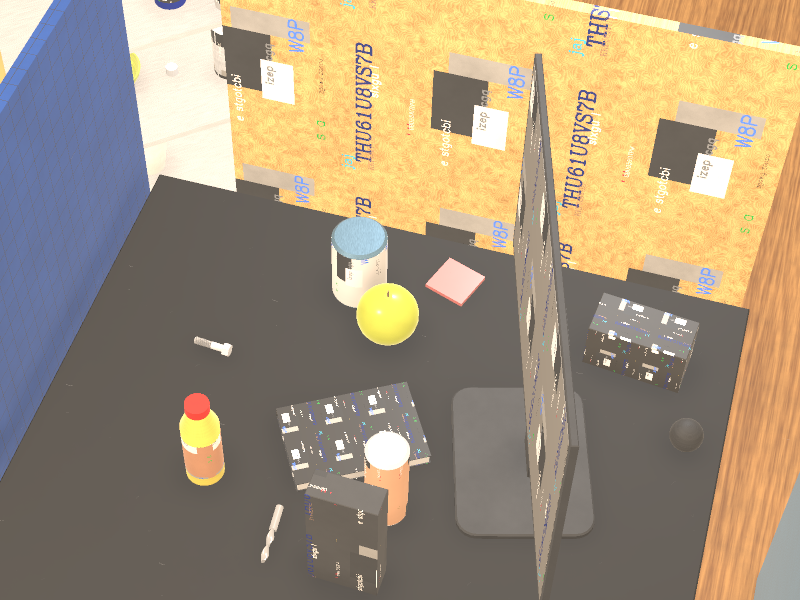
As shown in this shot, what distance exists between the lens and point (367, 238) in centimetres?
209.3

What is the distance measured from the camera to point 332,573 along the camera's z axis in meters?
1.884

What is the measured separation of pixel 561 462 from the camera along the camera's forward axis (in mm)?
1564

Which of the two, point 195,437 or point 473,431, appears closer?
point 195,437

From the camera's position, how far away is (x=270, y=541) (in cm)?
192.5

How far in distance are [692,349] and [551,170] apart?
0.483 m

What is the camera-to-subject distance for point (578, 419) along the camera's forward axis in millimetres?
2043

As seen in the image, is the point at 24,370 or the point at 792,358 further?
the point at 792,358

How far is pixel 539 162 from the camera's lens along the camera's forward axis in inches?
69.83

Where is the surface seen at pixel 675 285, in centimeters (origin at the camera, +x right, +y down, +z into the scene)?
(45.1, -2.4, 263.1)

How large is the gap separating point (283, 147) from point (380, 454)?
0.911 meters

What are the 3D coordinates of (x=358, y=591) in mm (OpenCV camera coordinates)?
(-49, 344, 1895)

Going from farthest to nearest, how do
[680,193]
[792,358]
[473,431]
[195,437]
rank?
[792,358] → [680,193] → [473,431] → [195,437]

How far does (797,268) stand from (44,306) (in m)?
1.630

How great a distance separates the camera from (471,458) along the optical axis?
2003 mm

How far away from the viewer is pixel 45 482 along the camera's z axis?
1.980 meters

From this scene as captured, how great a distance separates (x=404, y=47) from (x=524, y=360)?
664 millimetres

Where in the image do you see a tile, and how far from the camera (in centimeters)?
(455, 282), 218.5 centimeters
